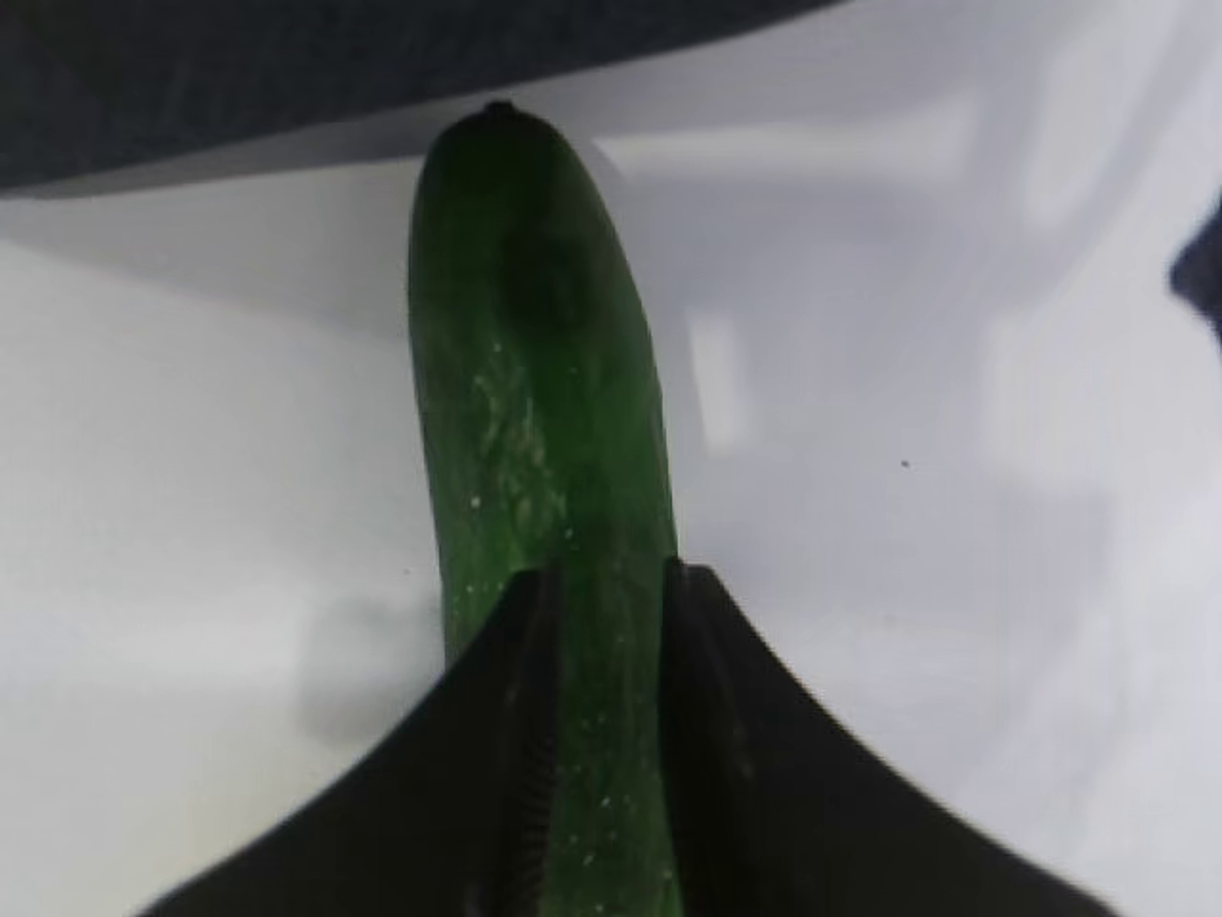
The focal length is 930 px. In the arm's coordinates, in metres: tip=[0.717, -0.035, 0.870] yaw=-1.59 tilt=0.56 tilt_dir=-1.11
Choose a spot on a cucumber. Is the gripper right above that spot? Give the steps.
Cucumber: at (545, 497)
Going straight down, the gripper lands at: (606, 620)
Error right in the picture ≈ -0.006 m
Error up in the picture ≈ 0.016 m
Picture right, in the arm's axes = (cos(yaw), sin(yaw)) = (cos(-1.59), sin(-1.59)) = (-0.019, -1.000)
Picture up, in the arm's axes = (-sin(yaw), cos(yaw)) = (1.000, -0.019)
Move = error right × picture right + error up × picture up = -0.006 × (-0.019, -1.000) + 0.016 × (1.000, -0.019) = (0.016, 0.006) m
New position = tip + move = (0.717, -0.035) + (0.016, 0.006) = (0.733, -0.029) m
Distance to move = √(0.016² + 0.006²) = 0.017 m
Lined up (within 0.02 m)? 0.017 < 0.02, so yes
